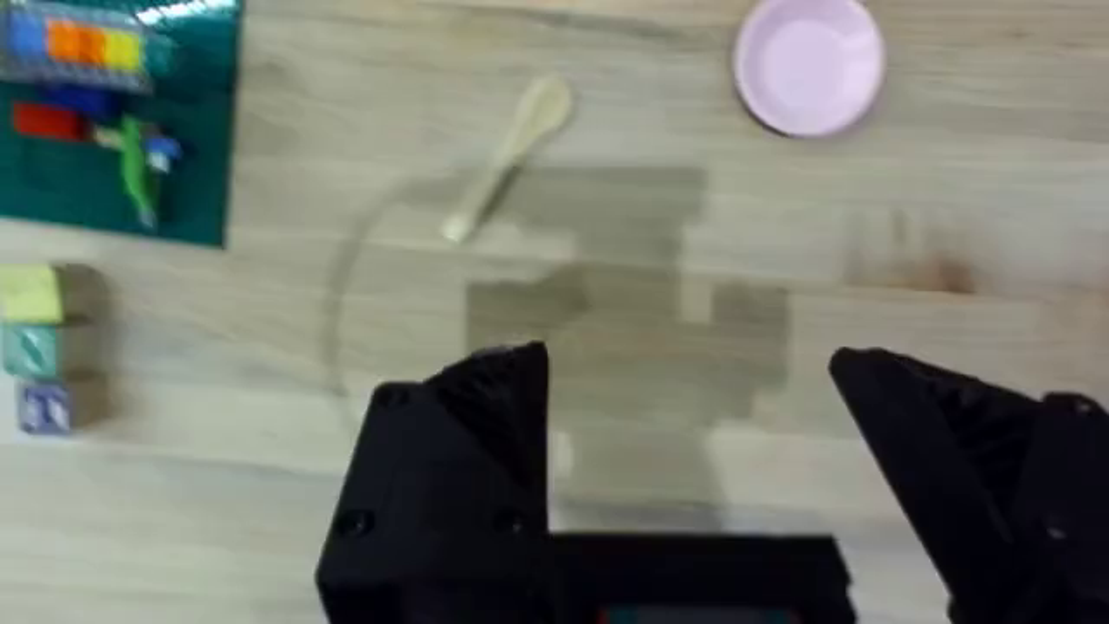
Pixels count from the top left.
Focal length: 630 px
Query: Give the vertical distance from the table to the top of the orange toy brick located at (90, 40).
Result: About 7.2 centimetres
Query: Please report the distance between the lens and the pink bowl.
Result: About 35.0 centimetres
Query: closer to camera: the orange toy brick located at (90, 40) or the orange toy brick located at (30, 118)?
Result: The orange toy brick located at (90, 40)
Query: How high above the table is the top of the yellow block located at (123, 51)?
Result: About 7.0 centimetres
